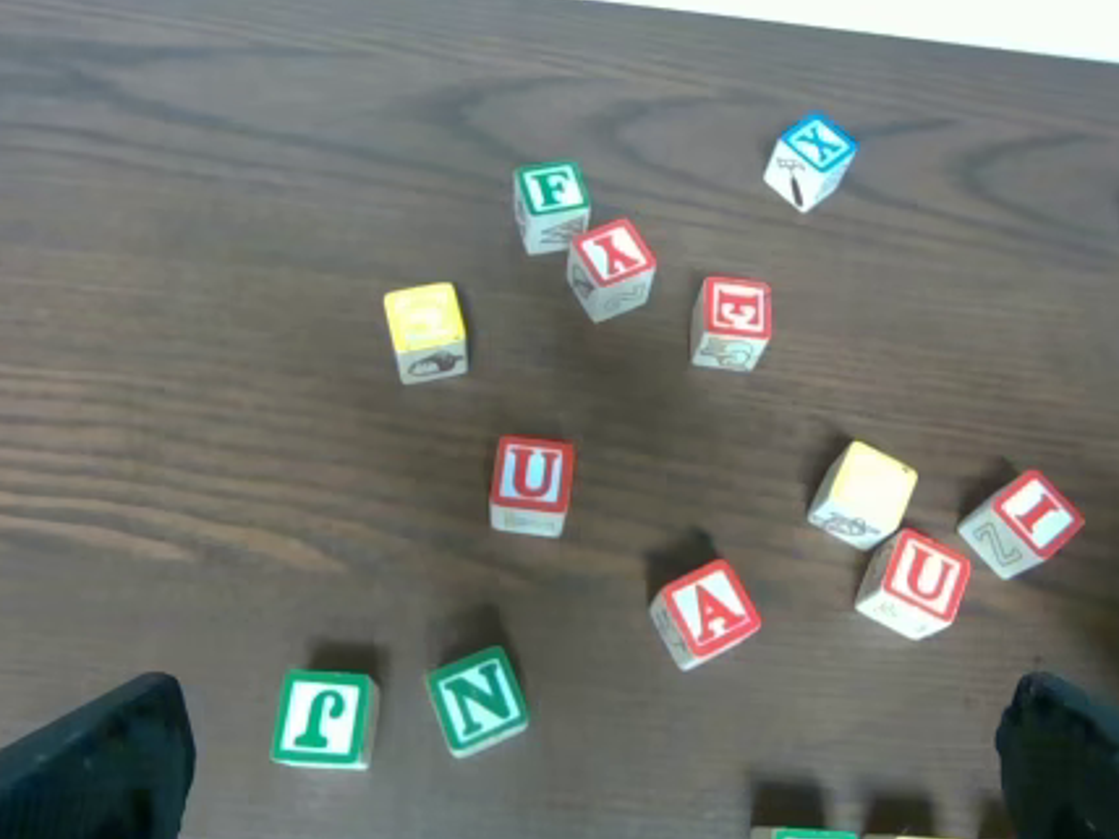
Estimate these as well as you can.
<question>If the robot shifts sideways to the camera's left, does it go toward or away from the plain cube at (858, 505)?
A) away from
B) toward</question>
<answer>A</answer>
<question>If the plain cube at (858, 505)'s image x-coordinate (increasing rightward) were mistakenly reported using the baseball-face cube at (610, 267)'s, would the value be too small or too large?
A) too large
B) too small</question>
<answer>B</answer>
